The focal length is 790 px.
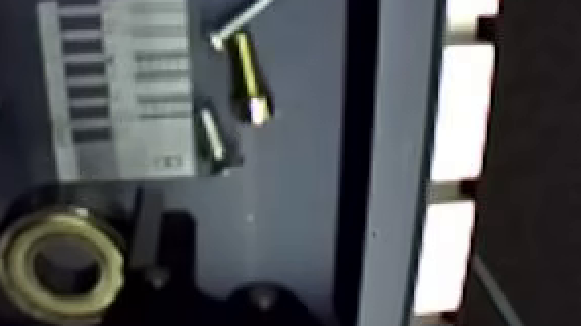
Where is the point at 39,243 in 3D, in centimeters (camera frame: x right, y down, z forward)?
(-5.7, 1.9, 17.1)

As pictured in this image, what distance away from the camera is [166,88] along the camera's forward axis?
190 mm

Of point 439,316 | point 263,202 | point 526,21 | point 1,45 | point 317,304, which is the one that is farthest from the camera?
point 526,21

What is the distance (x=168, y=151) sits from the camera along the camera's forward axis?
19.9 cm

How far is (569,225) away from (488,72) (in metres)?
1.304

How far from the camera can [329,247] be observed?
0.221 m

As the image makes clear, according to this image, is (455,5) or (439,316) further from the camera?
(439,316)

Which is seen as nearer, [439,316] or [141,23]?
[141,23]

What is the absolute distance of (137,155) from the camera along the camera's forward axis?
0.198m

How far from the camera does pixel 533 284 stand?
4.835ft

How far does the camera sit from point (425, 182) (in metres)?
0.188

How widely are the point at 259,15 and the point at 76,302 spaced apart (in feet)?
0.265

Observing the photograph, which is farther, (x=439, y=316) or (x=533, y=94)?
(x=533, y=94)

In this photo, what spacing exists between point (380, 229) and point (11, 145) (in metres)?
0.096

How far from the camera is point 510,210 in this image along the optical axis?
1.372 meters

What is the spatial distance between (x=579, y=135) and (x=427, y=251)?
1.185 m

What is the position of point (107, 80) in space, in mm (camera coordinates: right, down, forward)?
(-45, -20, 187)

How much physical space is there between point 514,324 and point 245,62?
0.163 meters

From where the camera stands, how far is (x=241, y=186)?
0.677 feet

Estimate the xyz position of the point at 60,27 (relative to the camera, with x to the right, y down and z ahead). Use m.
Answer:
(-0.055, -0.032, 0.179)

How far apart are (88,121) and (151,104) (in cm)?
1.7

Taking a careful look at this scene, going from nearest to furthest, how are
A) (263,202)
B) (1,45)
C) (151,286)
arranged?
(151,286), (1,45), (263,202)

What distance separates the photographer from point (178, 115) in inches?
7.65
